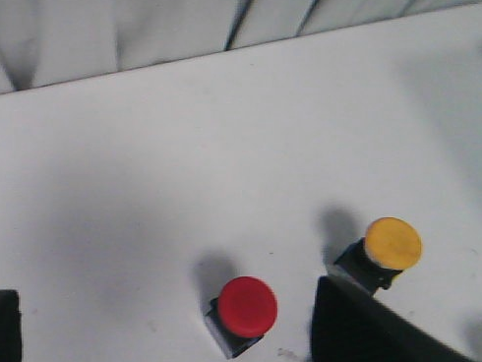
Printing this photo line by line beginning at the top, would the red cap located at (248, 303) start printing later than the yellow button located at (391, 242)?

yes

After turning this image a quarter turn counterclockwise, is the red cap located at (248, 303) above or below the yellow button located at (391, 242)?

below

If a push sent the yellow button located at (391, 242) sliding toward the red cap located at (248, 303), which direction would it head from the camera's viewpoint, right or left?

left

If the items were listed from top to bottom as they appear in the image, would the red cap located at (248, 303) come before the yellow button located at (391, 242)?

no

